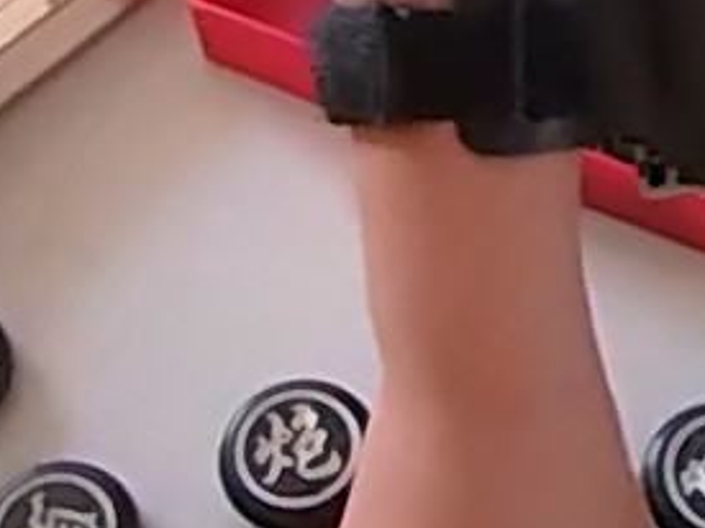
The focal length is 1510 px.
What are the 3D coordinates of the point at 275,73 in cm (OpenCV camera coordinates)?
(-2.6, -6.5, 51.0)

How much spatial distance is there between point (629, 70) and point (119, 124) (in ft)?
0.837

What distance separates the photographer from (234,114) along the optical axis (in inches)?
19.94

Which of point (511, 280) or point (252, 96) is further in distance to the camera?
point (252, 96)

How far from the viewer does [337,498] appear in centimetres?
41.4

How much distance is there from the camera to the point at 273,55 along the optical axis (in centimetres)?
50.7

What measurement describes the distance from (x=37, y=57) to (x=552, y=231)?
0.884 feet

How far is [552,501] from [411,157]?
71mm

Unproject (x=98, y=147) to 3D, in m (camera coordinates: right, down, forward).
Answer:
(-0.085, -0.039, 0.508)

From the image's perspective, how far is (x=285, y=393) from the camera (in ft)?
1.417

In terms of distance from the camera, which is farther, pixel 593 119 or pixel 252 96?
pixel 252 96

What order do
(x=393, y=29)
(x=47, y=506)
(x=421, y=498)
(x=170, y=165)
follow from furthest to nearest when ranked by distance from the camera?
(x=170, y=165), (x=47, y=506), (x=421, y=498), (x=393, y=29)

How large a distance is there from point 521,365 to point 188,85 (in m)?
0.258

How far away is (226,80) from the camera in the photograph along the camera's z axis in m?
0.509

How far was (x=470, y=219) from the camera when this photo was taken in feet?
0.917

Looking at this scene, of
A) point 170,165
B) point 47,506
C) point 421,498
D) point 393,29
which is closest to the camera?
point 393,29

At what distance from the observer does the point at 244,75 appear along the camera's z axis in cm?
51.0

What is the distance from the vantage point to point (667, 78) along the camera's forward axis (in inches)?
11.82

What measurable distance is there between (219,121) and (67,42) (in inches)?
2.27

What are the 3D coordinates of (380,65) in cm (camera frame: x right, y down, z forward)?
(0.5, -3.6, 27.1)

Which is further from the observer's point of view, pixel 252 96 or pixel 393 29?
pixel 252 96

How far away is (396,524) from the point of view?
0.303 meters

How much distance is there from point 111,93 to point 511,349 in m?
0.268
